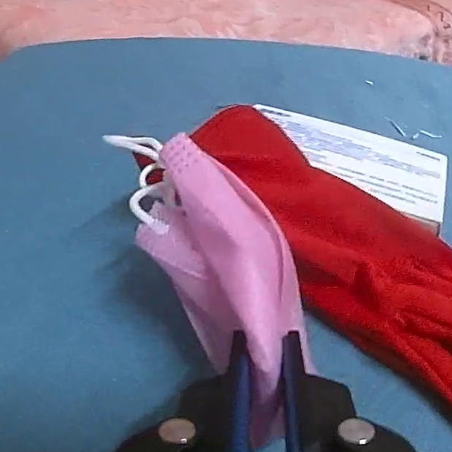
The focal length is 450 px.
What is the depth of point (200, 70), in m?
0.33
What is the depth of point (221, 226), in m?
0.12
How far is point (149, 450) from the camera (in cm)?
6.9
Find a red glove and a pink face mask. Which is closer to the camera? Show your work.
Red glove: pixel (418, 307), depth ≈ 15.7 cm
Pink face mask: pixel (216, 241), depth ≈ 11.7 cm
Depths: 11.7 < 15.7
Closer: pink face mask
